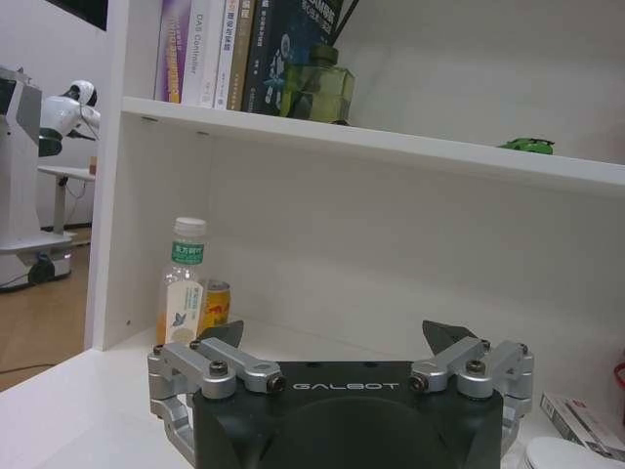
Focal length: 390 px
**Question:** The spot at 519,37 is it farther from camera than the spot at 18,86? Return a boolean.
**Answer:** False

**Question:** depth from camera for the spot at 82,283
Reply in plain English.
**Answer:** The spot at 82,283 has a depth from the camera of 272.0 cm.

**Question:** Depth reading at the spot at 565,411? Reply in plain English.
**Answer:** In camera coordinates, the spot at 565,411 has a depth of 53.3 cm.

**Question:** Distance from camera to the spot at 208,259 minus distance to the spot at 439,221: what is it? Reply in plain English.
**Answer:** The range offset of the spot at 208,259 beyond the spot at 439,221 is 11.3 cm.

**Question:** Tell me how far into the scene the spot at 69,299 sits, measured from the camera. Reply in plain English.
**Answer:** The spot at 69,299 is at a depth of 244.6 cm.

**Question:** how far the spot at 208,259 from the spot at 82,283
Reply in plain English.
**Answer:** distance from the spot at 208,259 to the spot at 82,283 is roughly 246.8 cm

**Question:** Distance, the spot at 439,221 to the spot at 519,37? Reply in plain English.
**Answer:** The straight-line distance between the spot at 439,221 and the spot at 519,37 is 29.5 cm.

